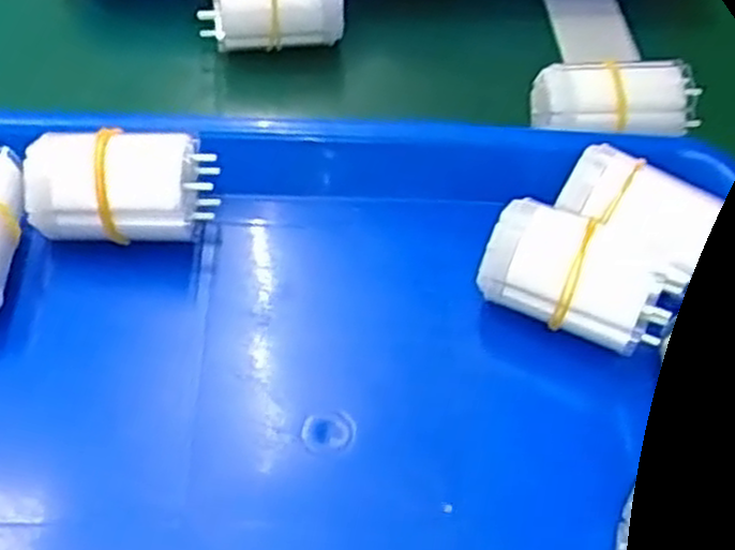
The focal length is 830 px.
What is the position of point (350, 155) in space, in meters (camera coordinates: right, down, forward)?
(-0.007, -0.047, 0.330)

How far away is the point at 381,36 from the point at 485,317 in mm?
180

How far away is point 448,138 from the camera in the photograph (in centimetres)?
32.8

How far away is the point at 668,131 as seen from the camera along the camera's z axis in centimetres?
34.2

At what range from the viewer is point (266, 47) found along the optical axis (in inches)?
15.30

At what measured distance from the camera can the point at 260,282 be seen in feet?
1.015

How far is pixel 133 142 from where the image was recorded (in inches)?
11.98

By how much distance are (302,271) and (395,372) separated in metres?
0.054

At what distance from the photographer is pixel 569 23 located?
1.423ft

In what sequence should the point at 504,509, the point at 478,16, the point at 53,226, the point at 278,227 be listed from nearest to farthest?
the point at 504,509 → the point at 53,226 → the point at 278,227 → the point at 478,16

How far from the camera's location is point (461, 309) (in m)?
0.308

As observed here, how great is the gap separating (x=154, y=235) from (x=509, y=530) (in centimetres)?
16.2

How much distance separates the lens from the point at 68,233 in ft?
0.995

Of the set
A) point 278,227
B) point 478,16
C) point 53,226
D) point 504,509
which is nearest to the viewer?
point 504,509

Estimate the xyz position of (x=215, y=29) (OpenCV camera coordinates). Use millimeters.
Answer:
(-70, -114, 385)

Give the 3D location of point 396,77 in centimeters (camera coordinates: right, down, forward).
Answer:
(1.5, -9.9, 41.6)

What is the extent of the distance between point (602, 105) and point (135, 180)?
18.9 centimetres

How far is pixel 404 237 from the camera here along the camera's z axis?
331 mm

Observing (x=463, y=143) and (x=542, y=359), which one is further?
(x=463, y=143)

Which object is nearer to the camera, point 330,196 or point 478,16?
point 330,196

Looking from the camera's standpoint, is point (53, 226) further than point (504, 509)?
Yes

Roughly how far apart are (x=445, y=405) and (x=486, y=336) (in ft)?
0.109

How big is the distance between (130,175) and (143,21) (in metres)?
0.136
